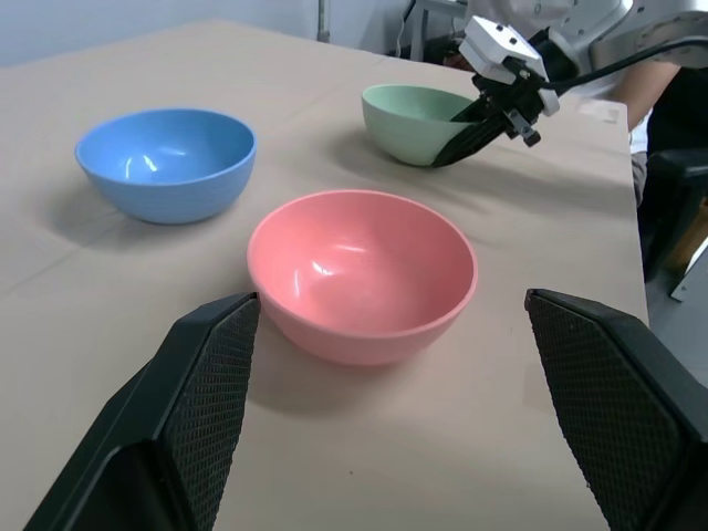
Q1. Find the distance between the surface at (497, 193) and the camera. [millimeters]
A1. ~410 mm

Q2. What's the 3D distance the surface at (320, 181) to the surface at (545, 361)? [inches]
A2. ~13.0 in

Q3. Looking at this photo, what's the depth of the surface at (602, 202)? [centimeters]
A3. ~41.2 cm

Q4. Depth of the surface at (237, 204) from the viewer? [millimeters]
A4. ~360 mm

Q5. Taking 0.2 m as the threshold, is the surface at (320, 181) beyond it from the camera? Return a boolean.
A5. true

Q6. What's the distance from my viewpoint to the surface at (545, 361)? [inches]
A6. ~3.7 in

